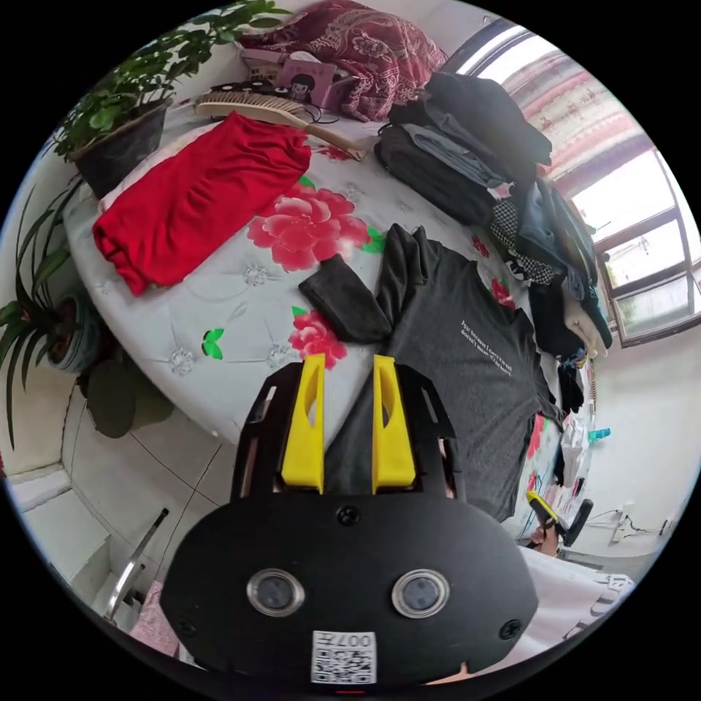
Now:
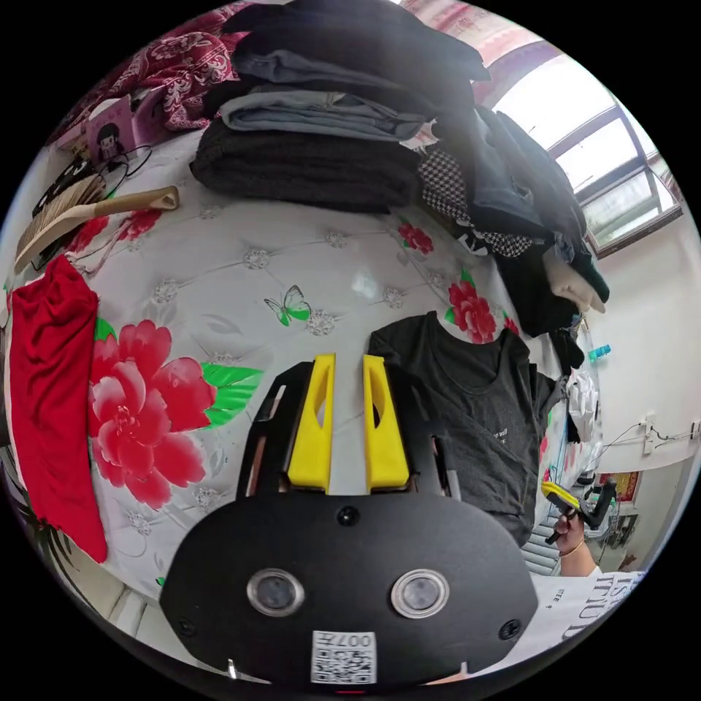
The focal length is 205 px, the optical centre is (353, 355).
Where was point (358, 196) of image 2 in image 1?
[456, 208]
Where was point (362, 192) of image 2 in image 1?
[459, 207]
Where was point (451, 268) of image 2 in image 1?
[496, 272]
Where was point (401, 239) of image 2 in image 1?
[472, 242]
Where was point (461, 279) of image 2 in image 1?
[501, 282]
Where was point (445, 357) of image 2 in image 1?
[483, 306]
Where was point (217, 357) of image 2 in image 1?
[376, 229]
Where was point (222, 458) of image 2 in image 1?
[361, 267]
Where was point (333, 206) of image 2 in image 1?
[441, 207]
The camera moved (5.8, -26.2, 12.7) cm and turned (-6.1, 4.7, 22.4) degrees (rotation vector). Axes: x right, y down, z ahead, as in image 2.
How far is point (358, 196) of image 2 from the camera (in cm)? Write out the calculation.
In image 1: (456, 208)
Lens distortion: too large to triangulate
Depth by eye ≈ 27.3 cm
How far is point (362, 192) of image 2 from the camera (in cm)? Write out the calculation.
In image 1: (459, 207)
Lens distortion: too large to triangulate
Depth by eye ≈ 27.1 cm
